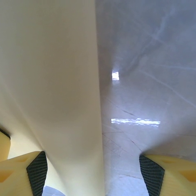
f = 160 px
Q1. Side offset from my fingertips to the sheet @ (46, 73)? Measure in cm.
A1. It's 2.0 centimetres left.

